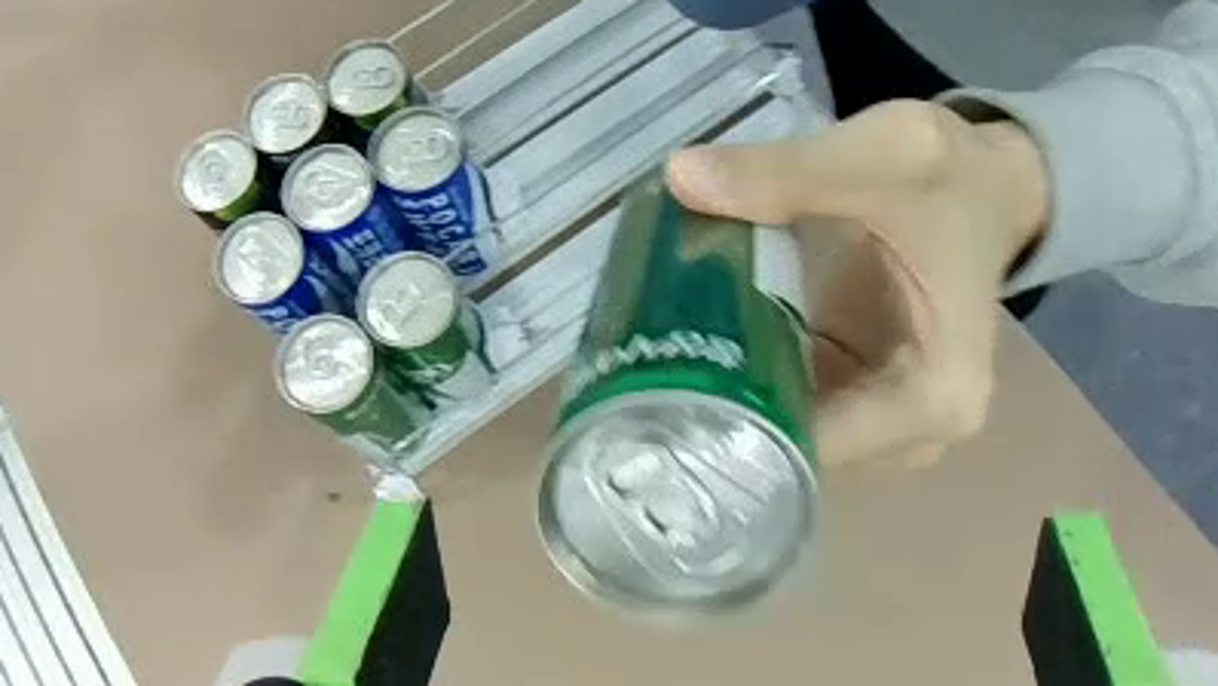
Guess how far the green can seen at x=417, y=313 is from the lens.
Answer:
Estimated at 54.1 centimeters.
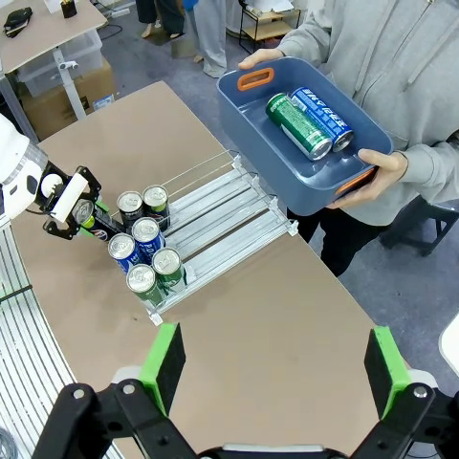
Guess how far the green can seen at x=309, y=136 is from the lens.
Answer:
Estimated at 55.5 centimeters.
